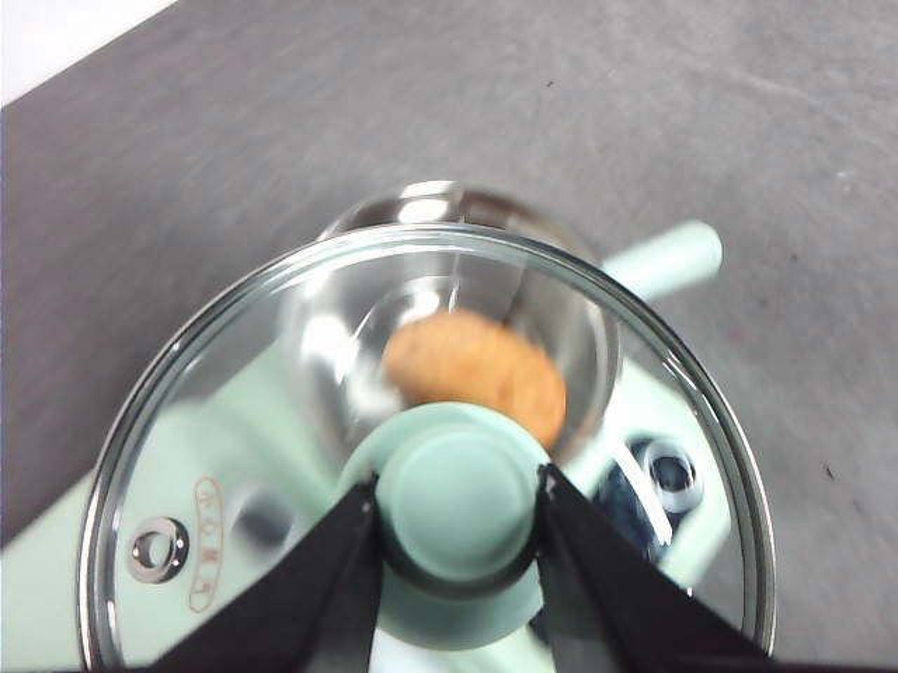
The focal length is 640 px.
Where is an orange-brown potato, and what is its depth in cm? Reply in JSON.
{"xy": [456, 356], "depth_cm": 23.2}
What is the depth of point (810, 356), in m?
0.46
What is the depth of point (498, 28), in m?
0.57
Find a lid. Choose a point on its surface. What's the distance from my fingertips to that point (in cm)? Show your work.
Where the fingertips would meet: pixel (464, 490), depth ≈ 12.3 cm
Lid: pixel (407, 389), depth ≈ 19.8 cm
Forward = object depth - fingertip depth = 19.8 - 12.3 = 7.5 cm
Right of the fingertips ≈ -1.7 cm
Down from the fingertips ≈ -1.3 cm
Straight-line distance = √(forward² + right² + down²) = √(7.5² + (-1.7)² + (-1.3)²) = 7.8 cm
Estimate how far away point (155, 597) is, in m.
0.15
